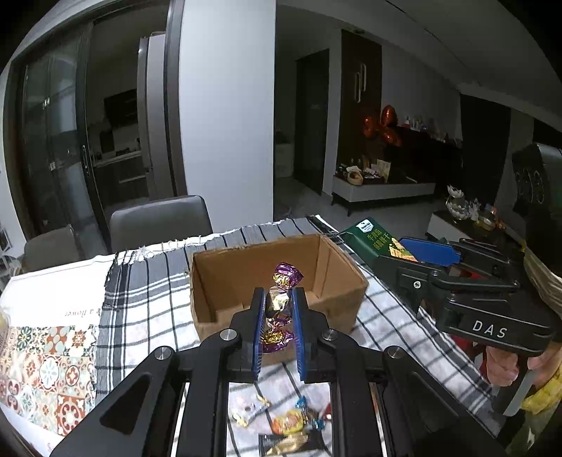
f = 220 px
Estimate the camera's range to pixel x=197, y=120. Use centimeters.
roughly 109.4 centimeters
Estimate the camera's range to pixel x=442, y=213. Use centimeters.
roughly 165.5 centimeters
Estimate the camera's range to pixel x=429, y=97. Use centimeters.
roughly 235.1 centimeters
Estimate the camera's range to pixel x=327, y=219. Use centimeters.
roughly 238.1 centimeters
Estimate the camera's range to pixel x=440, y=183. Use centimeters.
roughly 296.4 centimeters
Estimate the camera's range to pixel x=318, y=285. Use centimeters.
roughly 43.3 centimeters
